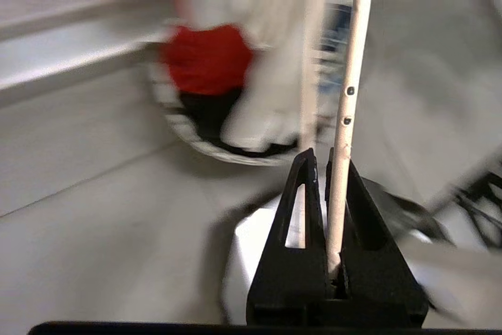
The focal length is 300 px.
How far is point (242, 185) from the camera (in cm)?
85.6
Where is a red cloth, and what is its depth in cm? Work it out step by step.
Pixel: (206, 56)
Edge pixels: (206, 30), (208, 94)
Size in the image = √((208 - 206)² + (94 - 30)²) = 64 px
Physical size ≈ 11.1 cm
Depth = focal length · physical size / size in the image = 300 · 11.1 / 64 = 52.0 cm
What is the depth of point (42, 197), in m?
0.706
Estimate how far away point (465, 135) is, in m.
1.115
